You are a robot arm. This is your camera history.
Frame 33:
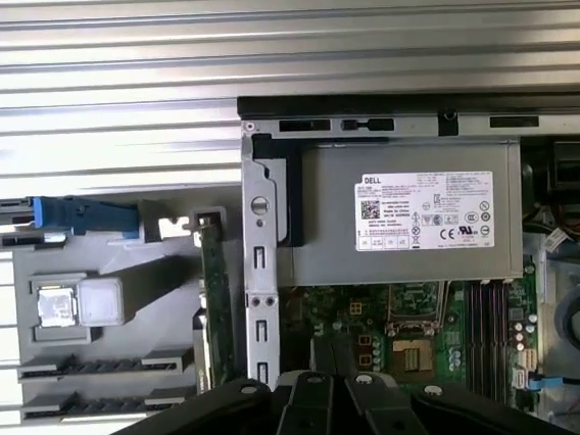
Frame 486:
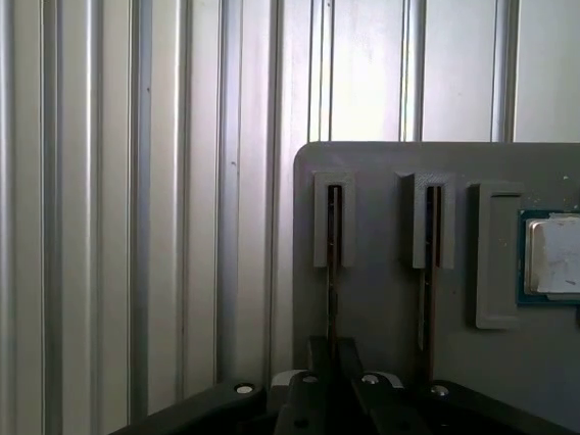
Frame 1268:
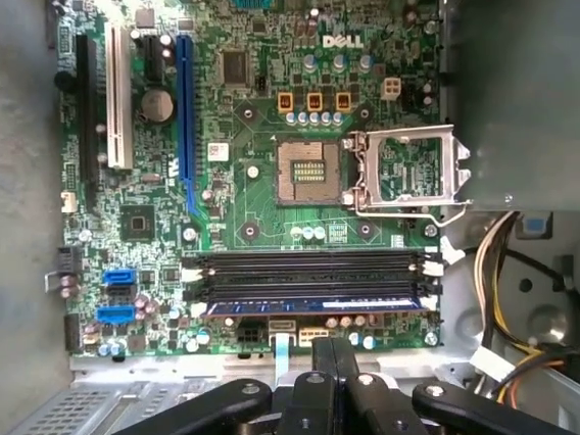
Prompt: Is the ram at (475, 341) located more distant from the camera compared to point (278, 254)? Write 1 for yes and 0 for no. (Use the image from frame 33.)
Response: 1

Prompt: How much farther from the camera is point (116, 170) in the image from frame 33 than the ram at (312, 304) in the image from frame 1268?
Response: 134 millimetres

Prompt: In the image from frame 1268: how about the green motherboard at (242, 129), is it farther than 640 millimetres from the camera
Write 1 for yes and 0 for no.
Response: 0

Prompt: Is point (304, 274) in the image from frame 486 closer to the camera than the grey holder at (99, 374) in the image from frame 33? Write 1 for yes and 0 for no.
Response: 1

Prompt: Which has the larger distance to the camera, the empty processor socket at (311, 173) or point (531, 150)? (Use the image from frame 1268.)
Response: the empty processor socket at (311, 173)

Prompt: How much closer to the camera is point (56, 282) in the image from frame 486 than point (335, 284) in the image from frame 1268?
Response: 75 millimetres

